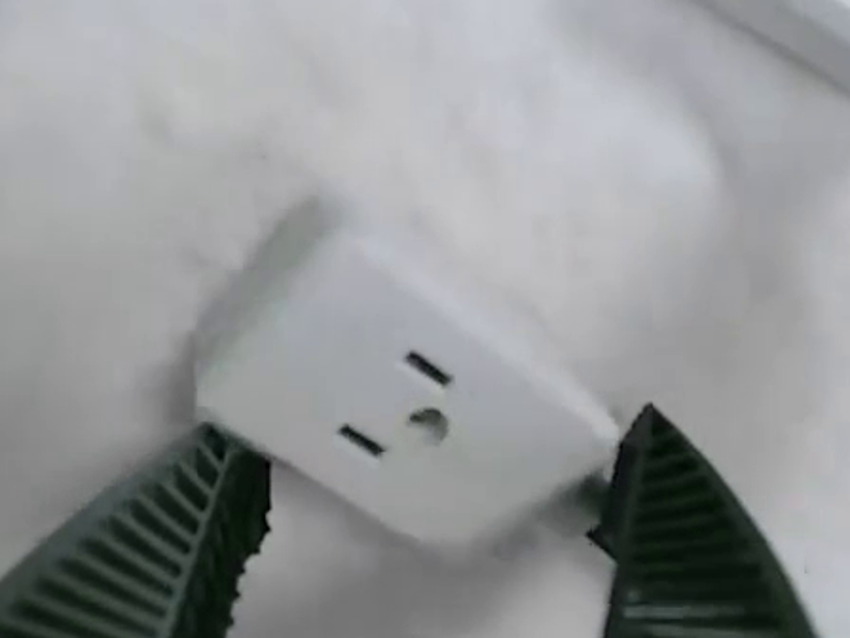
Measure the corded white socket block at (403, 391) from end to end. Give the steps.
Physical size ≈ 5.0 cm
Edge pixels: (229, 290), (566, 485)
Apparent size = √((566 - 229)² + (485 - 290)²) = 389 px
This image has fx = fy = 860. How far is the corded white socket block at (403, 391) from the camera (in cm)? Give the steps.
Distance from the camera = focal length × physical size / apparent size = 860 × 5.0 / 389 = 11.1 cm
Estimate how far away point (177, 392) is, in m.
0.115
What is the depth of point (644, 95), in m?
0.098
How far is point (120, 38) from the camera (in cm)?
9.7
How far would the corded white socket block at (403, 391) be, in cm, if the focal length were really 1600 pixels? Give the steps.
Distance from the camera = focal length × physical size / apparent size = 1600 × 5.0 / 389 = 20.6 cm
